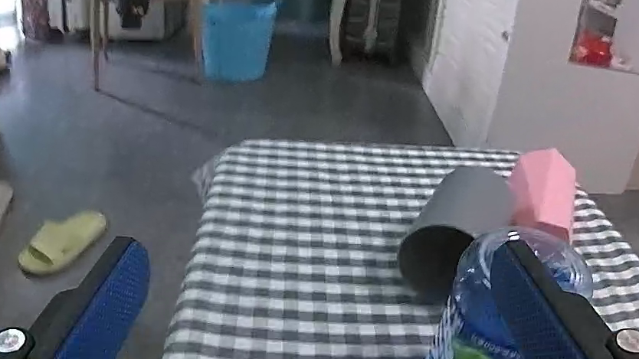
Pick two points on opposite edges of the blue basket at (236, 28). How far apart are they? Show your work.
Real size ≈ 28.9 cm
Edges: (203, 41), (270, 41)
Size in pixels = 270 - 203 = 67 px
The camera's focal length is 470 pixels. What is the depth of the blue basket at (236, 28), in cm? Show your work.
Depth = focal length · real size / size in pixels = 470 · 28.9 / 67 = 202.7 cm
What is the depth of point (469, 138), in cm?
148.8
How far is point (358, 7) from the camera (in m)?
2.312
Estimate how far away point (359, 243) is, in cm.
36.9
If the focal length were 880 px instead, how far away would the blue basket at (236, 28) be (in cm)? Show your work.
Depth = focal length · real size / size in pixels = 880 · 28.9 / 67 = 379.6 cm
